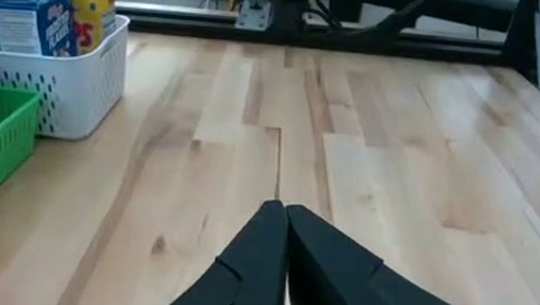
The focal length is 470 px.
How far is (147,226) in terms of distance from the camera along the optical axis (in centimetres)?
29.0

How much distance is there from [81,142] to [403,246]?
0.814 feet

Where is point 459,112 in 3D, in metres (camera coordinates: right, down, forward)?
(0.180, -0.039, 0.455)

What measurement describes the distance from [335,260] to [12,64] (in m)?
0.352

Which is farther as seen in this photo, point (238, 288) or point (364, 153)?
point (364, 153)

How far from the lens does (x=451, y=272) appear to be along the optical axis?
290 millimetres

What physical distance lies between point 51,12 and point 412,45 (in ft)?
1.319

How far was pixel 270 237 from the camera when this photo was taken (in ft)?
0.284

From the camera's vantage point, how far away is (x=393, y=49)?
57.0 cm

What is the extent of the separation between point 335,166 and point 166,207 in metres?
0.135

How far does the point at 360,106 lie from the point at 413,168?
0.316ft

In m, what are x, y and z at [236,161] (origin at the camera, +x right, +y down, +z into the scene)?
(-0.026, 0.006, 0.358)

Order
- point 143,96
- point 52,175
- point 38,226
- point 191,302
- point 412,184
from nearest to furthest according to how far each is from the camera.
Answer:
point 191,302, point 38,226, point 52,175, point 412,184, point 143,96

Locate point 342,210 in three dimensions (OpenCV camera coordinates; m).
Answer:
(0.049, 0.039, 0.325)

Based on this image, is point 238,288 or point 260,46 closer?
point 238,288

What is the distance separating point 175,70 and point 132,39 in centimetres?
9.6

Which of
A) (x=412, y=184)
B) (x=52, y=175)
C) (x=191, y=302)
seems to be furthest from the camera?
(x=412, y=184)

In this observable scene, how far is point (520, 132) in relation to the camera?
43.1 centimetres

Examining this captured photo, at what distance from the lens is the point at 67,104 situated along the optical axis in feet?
1.163

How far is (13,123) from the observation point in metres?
0.319

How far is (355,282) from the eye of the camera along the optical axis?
0.070 metres

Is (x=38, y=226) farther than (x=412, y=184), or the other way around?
(x=412, y=184)

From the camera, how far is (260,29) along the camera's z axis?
54.9cm
